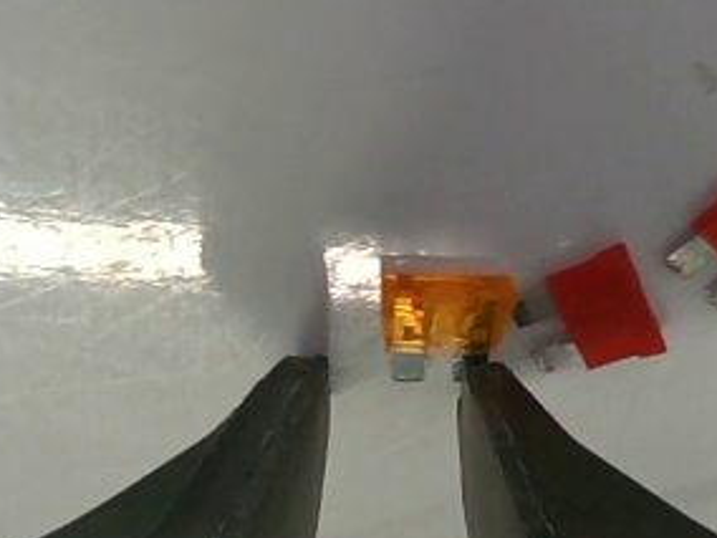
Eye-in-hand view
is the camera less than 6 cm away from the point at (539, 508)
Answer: No
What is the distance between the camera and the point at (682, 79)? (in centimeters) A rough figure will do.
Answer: About 12 cm
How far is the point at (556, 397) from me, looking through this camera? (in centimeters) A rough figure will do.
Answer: About 15 cm
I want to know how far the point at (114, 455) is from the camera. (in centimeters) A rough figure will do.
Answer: About 16 cm
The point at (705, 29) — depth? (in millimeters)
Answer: About 120 mm
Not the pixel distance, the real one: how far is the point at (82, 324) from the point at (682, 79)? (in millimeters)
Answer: About 90 mm
